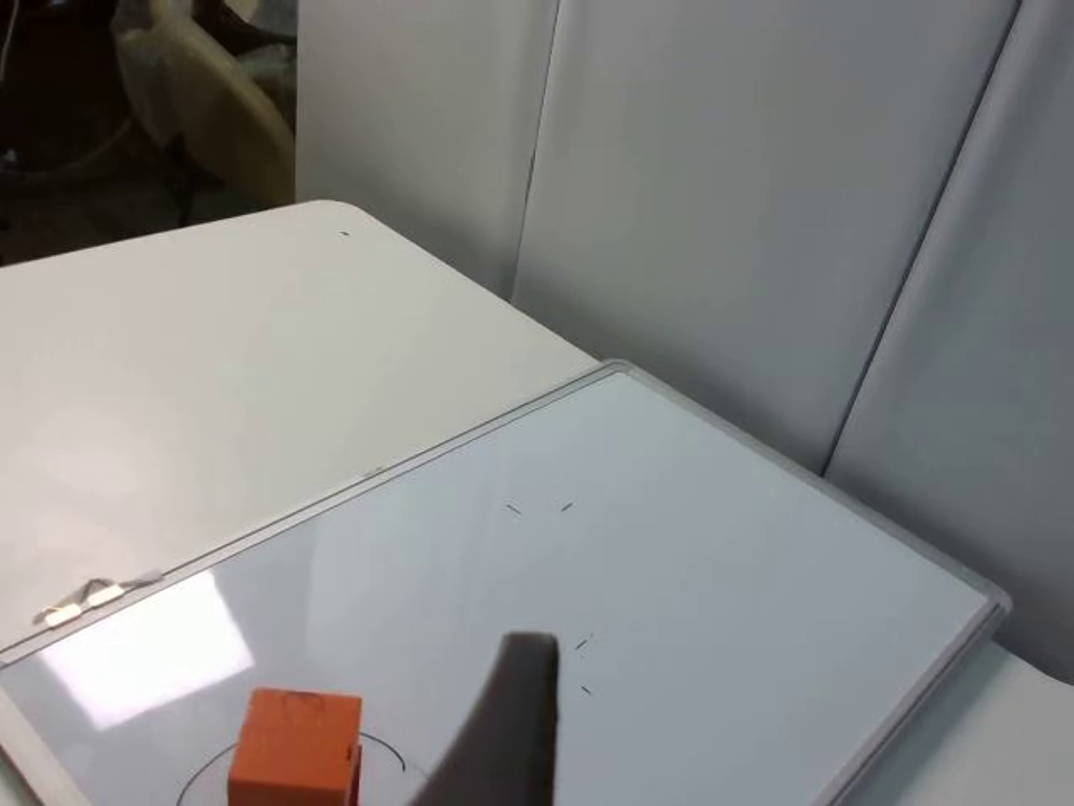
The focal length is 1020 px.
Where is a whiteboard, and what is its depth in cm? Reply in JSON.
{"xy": [750, 630], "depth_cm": 70.6}
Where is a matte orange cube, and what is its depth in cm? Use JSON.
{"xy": [299, 751], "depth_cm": 45.1}
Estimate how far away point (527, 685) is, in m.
0.100
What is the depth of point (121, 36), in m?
2.193
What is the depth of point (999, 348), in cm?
74.7
